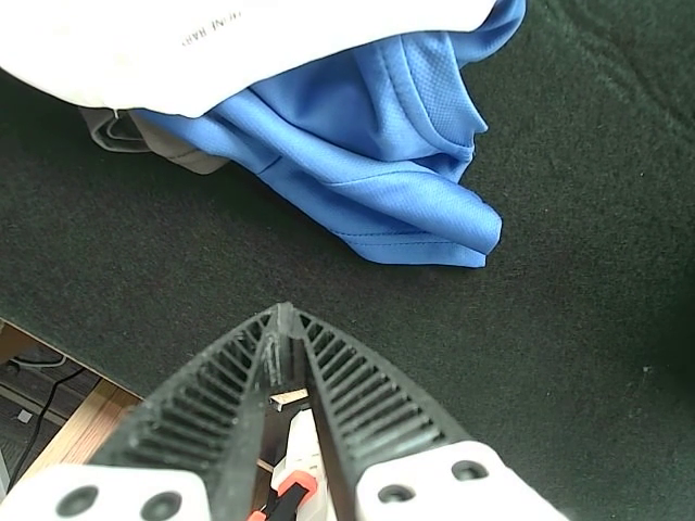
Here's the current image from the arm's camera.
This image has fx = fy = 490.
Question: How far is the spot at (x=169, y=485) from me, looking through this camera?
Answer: 2.9 inches.

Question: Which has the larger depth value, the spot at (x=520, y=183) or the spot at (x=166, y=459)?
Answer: The spot at (x=520, y=183).

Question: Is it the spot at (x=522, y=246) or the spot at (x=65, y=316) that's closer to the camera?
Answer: The spot at (x=522, y=246).

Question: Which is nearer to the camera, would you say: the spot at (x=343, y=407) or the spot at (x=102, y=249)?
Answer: The spot at (x=343, y=407).

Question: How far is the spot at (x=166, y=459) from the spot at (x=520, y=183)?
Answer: 8.1 inches.

